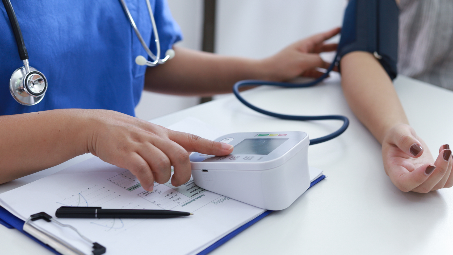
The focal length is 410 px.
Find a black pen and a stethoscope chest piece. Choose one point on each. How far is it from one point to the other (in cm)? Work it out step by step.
Black pen: at (115, 213), depth ≈ 39.2 cm
Stethoscope chest piece: at (27, 86), depth ≈ 48.2 cm
Difference in the image plane ≈ 18.3 cm
Depth difference = 48.2 − 39.2 = 9.0 cm
Total distance = √(difference in the image plane² + depth difference²) = √(18.3² + 9.0²) = 20.4 cm
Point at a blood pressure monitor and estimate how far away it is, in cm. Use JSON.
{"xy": [257, 168], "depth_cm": 40.2}
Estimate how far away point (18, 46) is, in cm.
48.7
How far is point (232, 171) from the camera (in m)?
0.421
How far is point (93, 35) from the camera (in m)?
0.617
